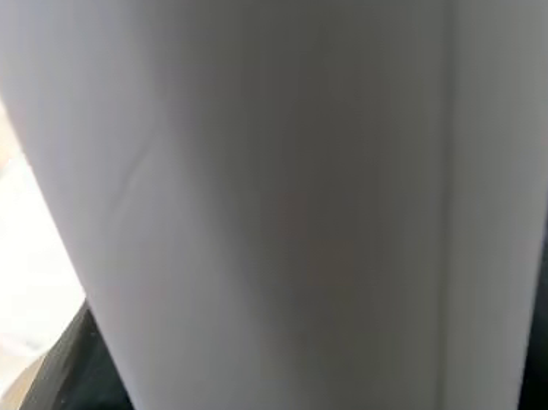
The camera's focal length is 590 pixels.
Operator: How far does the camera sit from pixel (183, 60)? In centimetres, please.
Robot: 4.4 cm
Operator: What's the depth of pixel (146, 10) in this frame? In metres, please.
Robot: 0.043 m
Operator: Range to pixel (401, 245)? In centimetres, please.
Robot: 5.2 cm
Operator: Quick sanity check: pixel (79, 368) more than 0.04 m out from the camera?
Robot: yes
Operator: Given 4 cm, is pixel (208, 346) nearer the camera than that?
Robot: no
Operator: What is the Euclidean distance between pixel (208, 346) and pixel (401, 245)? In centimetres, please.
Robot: 2.2 cm
